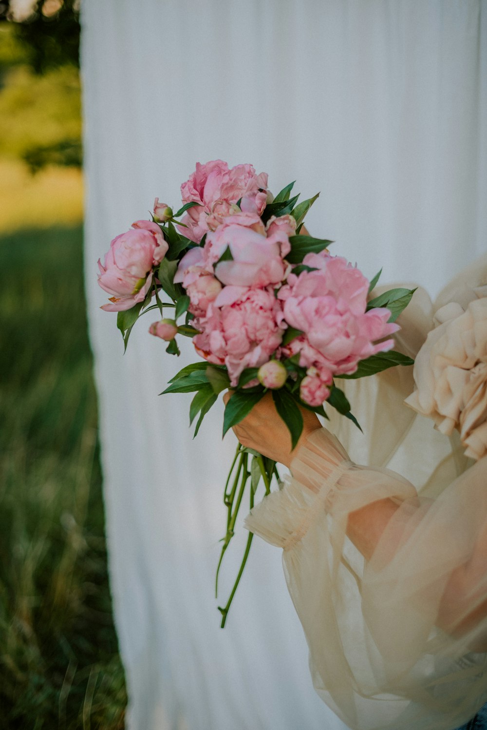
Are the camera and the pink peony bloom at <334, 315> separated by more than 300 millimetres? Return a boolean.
true
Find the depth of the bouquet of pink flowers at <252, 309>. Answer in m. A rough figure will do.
0.75 metres
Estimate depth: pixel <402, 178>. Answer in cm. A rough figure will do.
119 centimetres
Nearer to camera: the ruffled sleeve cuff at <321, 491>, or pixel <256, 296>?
pixel <256, 296>
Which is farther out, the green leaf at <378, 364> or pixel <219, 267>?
the green leaf at <378, 364>
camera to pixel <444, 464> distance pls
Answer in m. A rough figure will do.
1.05 metres
